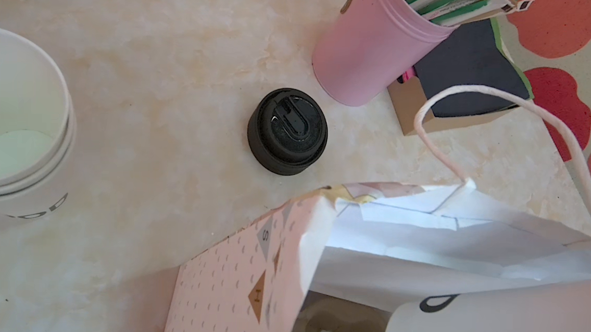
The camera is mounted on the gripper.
<question>How far should the jaws open to grab the black lid at column 289, row 131 in centimeters?</question>
<answer>Around 9.0 centimetres across.</answer>
<question>What is the distance between the pink cup at column 379, row 36 and the black lid at column 289, row 131, measured point to point in centimeters?</question>
<answer>Just about 13.7 centimetres.</answer>
